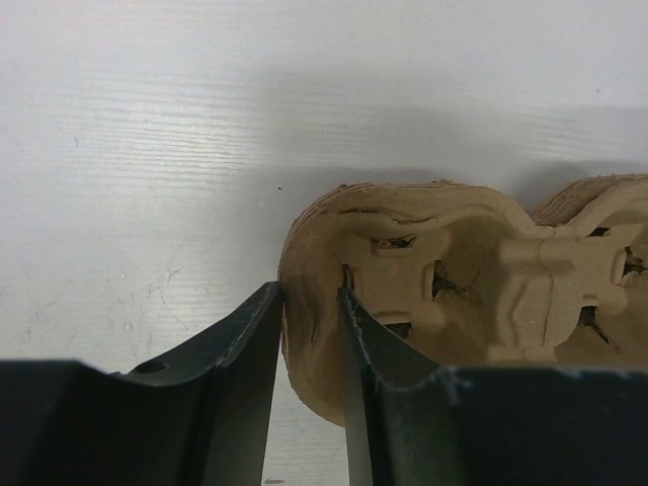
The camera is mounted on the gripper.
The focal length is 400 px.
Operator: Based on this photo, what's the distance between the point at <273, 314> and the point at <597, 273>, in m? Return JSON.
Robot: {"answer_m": 0.192}
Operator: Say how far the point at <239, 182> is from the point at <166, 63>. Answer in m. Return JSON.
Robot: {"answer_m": 0.064}
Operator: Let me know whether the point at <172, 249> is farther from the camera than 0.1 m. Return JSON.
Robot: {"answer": true}
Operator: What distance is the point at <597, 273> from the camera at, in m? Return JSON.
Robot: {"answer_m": 0.217}
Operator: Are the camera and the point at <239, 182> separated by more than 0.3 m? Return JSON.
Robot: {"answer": false}
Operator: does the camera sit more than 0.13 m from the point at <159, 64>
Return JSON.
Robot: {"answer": true}
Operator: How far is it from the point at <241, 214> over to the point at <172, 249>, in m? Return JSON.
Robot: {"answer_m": 0.040}
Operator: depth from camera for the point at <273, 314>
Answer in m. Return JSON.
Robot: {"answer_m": 0.122}
